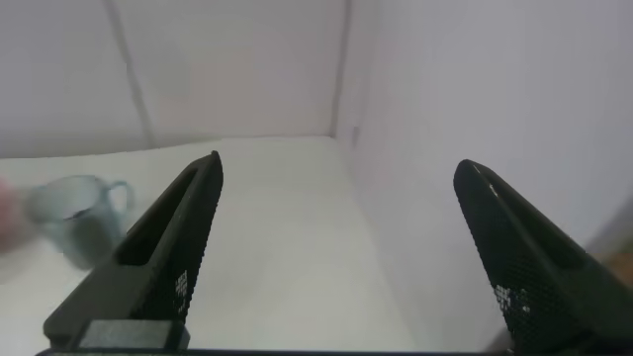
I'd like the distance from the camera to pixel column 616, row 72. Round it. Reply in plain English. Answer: Somewhere near 7 in.
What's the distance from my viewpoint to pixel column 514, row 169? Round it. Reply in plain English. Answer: Depth: 10 in.
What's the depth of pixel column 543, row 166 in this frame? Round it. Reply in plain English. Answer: Somewhere near 9 in.
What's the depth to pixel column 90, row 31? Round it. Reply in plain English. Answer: About 21 in.
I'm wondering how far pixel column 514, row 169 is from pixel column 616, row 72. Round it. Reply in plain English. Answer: Straight line: 3 in.
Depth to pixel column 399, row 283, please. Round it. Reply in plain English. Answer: It's about 17 in away.
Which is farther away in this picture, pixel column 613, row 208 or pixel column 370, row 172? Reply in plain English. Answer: Pixel column 370, row 172 is more distant.
